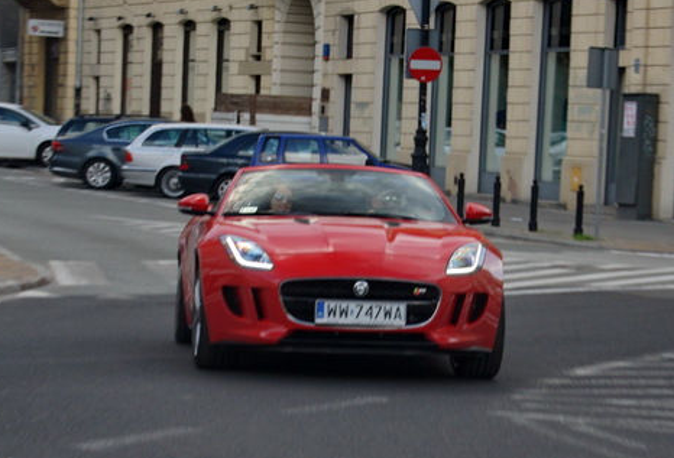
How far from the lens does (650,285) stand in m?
19.3

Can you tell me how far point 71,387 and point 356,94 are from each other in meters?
33.8

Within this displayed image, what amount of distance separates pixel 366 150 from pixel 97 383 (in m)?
21.8

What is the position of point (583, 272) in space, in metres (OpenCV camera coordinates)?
(2.79, 0.49, 20.71)

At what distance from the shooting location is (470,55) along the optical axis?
3883cm

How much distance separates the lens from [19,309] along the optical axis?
14.7 meters

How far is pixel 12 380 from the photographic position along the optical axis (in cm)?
1011

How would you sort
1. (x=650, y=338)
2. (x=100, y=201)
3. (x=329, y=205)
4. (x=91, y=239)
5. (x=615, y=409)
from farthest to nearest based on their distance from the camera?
(x=100, y=201), (x=91, y=239), (x=650, y=338), (x=329, y=205), (x=615, y=409)

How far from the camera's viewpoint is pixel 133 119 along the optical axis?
39540mm

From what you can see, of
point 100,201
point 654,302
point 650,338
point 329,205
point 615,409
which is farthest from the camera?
point 100,201

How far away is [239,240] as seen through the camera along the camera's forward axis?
417 inches

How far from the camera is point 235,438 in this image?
323 inches

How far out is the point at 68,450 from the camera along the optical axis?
7.78m

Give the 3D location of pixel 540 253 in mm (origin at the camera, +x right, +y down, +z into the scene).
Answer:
(2663, 322, 23968)

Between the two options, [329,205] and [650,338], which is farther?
[650,338]

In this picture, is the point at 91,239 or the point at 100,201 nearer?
the point at 91,239

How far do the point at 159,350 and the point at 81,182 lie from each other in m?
29.3

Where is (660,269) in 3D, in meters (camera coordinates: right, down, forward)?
(3.87, 0.48, 21.88)

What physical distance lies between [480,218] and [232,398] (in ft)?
10.1

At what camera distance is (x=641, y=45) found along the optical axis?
3266 cm

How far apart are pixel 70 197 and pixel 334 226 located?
2396cm

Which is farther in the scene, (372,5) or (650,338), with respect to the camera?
(372,5)

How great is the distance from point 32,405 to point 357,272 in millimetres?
2074
